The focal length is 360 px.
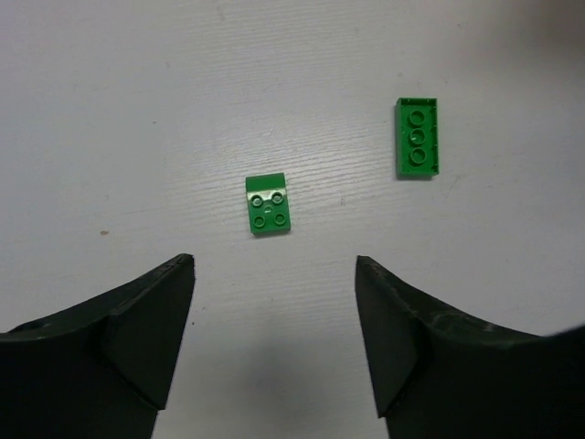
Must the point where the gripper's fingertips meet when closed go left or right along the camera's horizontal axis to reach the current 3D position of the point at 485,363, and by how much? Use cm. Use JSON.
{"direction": "right", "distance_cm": 3.4}

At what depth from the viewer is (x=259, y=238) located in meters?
0.296

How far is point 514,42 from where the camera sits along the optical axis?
31.1 centimetres

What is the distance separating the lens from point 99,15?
1.025ft

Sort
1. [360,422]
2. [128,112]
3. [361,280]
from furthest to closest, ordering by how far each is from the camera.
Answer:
[128,112] → [360,422] → [361,280]

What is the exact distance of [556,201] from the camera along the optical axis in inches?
11.78

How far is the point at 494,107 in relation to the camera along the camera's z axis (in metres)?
0.306

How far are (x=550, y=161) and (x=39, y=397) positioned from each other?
1.213 feet

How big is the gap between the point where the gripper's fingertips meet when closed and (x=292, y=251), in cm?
14.6

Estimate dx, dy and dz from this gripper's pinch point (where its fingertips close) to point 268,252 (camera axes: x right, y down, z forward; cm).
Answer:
(-0.9, 0.8, 14.6)

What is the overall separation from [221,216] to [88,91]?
0.525ft

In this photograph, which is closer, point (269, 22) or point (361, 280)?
point (361, 280)

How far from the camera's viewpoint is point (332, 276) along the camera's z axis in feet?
0.963

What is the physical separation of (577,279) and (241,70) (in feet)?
1.087

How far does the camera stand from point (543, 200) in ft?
0.982

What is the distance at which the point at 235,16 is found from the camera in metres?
0.313

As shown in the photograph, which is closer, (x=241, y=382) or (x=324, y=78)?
(x=241, y=382)

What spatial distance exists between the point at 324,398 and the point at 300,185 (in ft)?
0.569

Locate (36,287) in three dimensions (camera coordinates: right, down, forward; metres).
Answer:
(-0.205, 0.053, 0.292)

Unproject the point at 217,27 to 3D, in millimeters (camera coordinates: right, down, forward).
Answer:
(-60, -171, 311)

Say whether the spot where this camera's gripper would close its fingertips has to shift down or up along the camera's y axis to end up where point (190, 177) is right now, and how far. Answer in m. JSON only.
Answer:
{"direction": "up", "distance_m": 0.054}

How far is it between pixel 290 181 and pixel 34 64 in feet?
0.805

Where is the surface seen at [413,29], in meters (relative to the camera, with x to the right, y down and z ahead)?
(0.112, -0.169, 0.312)

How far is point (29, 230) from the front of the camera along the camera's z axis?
11.66 inches

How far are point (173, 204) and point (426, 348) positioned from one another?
259 mm

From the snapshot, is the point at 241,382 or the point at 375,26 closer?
the point at 241,382

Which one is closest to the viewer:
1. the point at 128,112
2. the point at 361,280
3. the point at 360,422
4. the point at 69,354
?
the point at 69,354
